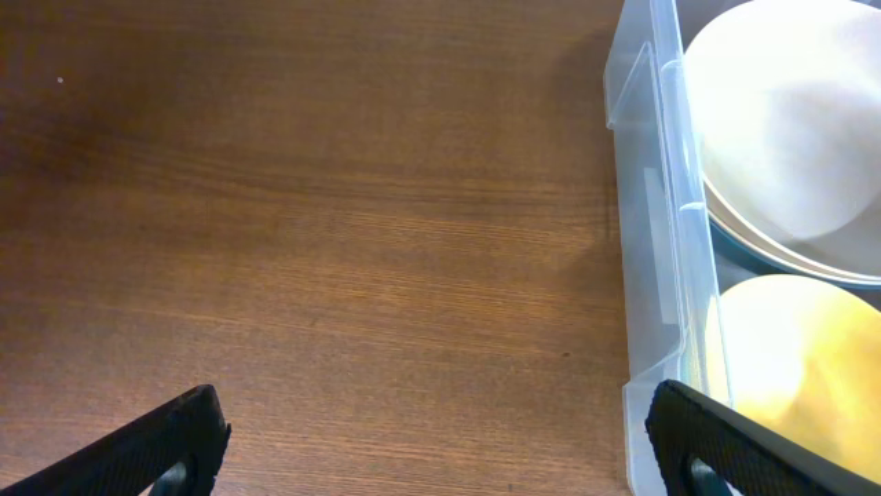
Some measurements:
How far must you still advance to be level with the container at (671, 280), in mm? 110 mm in the pointing direction.
Where does the container sit laterally compared with the fingertips, in mm? 108 mm right to line up with the container.
